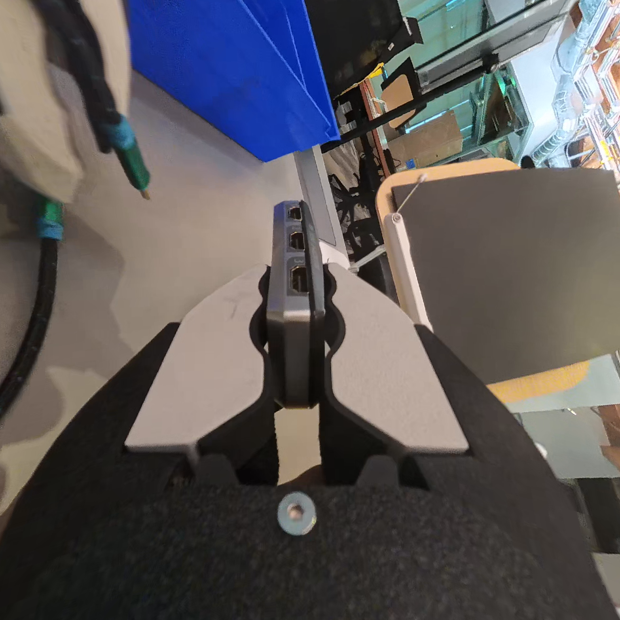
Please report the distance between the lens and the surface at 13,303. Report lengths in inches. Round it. I'd say 5 inches.
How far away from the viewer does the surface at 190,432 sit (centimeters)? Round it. I'd say 7 centimeters.
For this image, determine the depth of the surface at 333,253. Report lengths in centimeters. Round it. 57 centimeters or so.
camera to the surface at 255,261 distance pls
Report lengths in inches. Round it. The surface at 255,261 sits about 13 inches away.
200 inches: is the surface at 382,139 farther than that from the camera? no
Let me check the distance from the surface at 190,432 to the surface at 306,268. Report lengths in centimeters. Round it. About 6 centimeters.
